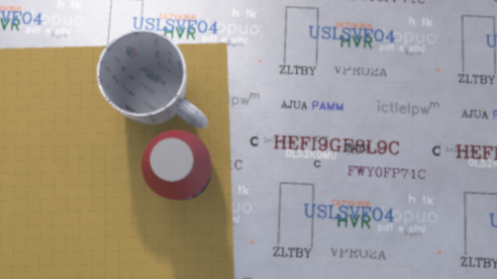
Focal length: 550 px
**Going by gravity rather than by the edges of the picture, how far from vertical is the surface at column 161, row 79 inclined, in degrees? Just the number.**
90

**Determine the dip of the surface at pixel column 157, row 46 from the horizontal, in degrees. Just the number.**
87

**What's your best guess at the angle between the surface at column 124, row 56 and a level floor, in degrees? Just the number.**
86

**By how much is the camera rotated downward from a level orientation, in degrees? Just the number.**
82

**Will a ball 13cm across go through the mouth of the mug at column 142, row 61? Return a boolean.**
false

